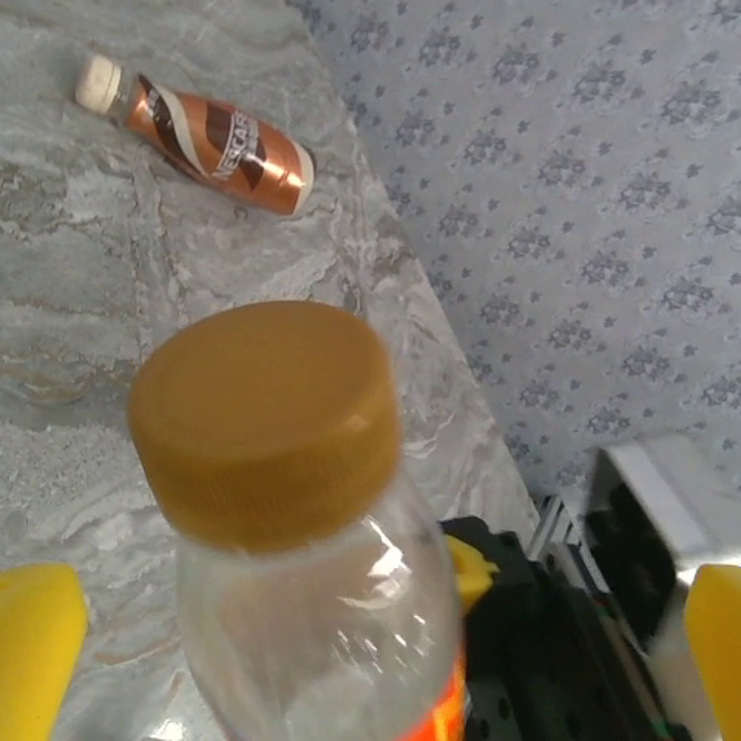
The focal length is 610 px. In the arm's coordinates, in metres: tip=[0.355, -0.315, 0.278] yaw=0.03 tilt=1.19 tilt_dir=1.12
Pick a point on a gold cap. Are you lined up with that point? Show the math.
Gold cap: at (263, 419)
Going straight down, the gripper lands at: (345, 605)
Offset right in the picture ~ -0.029 m
Offset up in the picture ~ 0.019 m
Picture right, in the arm's axes = (cos(yaw), sin(yaw)) = (cos(0.03), sin(0.03)) = (1.000, 0.030)
Picture up, in the arm's axes = (-sin(yaw), cos(yaw)) = (-0.030, 1.000)
Move = offset right * picture right + offset up * picture up = -0.029 * (1.000, 0.030) + 0.019 * (-0.030, 1.000) = (-0.030, 0.018) m
Goal = tip + move = (0.355, -0.315) + (-0.030, 0.018) = (0.325, -0.297) m
Distance to move = sqrt((-0.030)**2 + 0.018**2) = 0.035 m
Lined up (within 0.02 m)? 0.035 >= 0.02, so no
